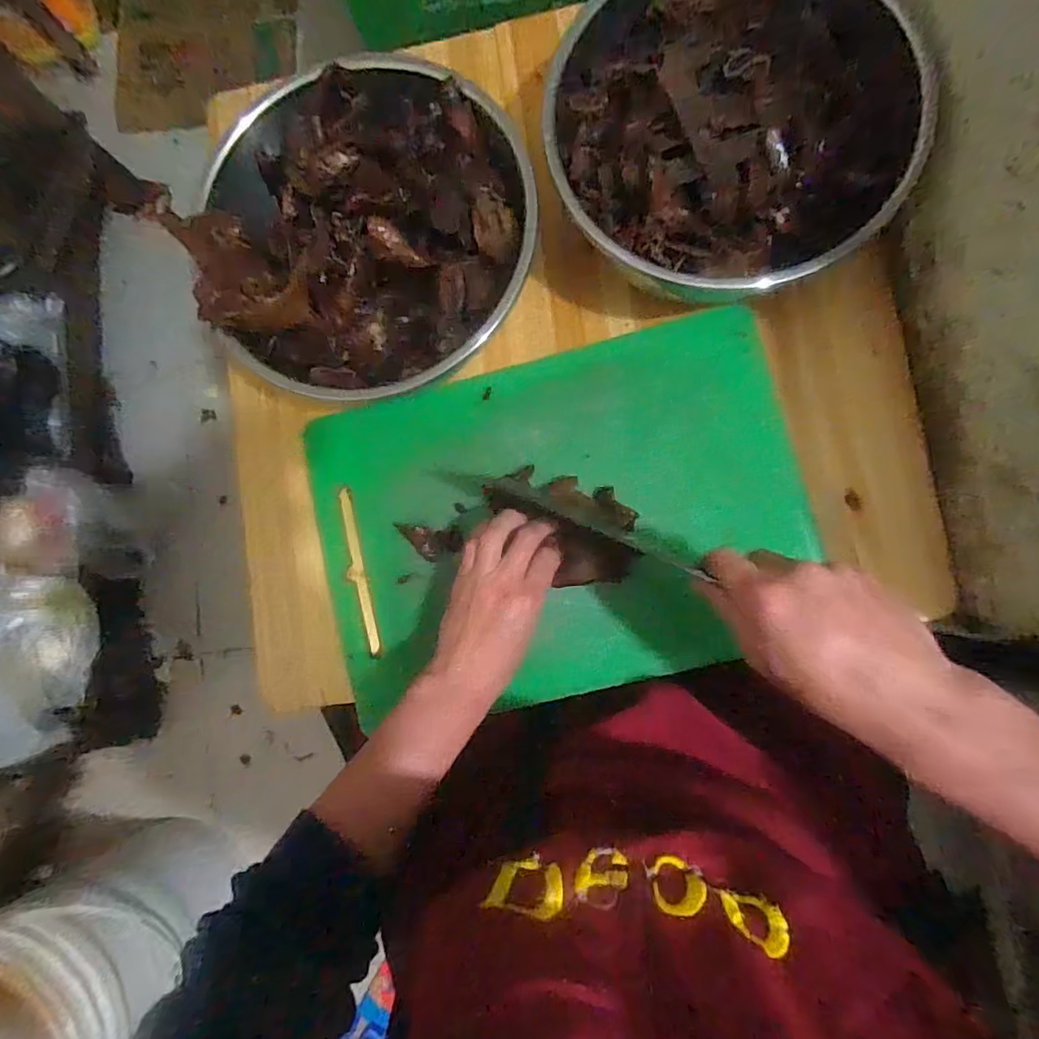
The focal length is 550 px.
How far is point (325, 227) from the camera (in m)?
0.422
